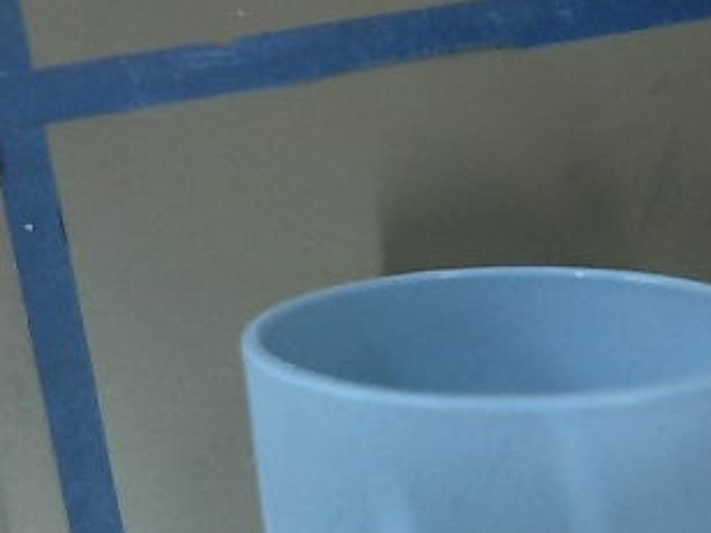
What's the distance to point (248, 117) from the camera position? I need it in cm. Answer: 19.8 centimeters from the camera.
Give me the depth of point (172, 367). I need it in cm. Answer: Maybe 20.5 centimeters.
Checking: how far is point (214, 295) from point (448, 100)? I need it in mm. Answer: 56 millimeters
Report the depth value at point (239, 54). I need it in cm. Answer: About 19.7 centimeters from the camera.
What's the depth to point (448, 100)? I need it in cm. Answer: Somewhere near 19.4 centimeters.
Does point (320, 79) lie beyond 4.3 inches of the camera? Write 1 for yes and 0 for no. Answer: 1
